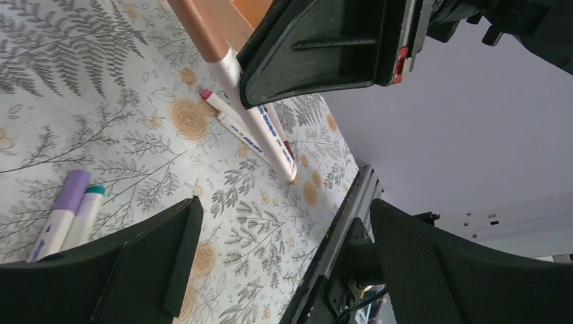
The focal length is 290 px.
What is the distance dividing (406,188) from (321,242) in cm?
38.3

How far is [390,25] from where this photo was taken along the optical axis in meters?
0.15

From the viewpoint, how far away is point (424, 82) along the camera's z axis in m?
0.61

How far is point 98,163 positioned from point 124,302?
17.7 cm

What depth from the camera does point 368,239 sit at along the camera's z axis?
53.9cm

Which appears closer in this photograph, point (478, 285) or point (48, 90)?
point (478, 285)

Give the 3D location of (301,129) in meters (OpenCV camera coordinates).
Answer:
(0.022, -0.061, 0.497)

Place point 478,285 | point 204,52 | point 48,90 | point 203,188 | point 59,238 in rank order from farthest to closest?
point 203,188, point 48,90, point 59,238, point 204,52, point 478,285

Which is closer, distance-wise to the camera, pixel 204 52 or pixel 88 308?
pixel 88 308

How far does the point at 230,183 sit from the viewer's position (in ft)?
1.06

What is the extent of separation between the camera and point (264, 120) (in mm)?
150

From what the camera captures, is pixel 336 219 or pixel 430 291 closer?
pixel 430 291

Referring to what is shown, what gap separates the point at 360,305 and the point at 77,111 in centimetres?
38.3

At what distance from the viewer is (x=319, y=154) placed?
522mm

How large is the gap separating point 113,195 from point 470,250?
232 mm

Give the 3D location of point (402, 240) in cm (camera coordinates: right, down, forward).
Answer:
(4.2, 2.7, 10.5)

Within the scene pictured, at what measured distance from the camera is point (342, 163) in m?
0.59

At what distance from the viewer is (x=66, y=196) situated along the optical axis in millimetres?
189

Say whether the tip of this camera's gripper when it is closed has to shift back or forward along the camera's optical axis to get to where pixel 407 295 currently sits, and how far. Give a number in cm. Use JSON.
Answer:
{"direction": "back", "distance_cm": 4.9}

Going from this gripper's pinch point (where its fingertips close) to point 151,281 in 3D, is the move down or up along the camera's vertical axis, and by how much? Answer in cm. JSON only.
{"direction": "down", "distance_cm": 1.9}

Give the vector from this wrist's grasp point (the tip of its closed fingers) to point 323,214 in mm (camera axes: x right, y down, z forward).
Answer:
(59, 61, 316)

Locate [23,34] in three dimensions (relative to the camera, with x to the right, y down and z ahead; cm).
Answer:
(-19.0, -9.4, 20.8)

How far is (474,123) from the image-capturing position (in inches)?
24.05

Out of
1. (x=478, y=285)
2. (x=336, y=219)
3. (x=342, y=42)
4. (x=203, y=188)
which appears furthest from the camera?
(x=336, y=219)

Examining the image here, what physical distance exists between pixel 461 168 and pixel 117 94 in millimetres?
685

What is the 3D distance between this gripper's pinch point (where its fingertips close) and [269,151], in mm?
29
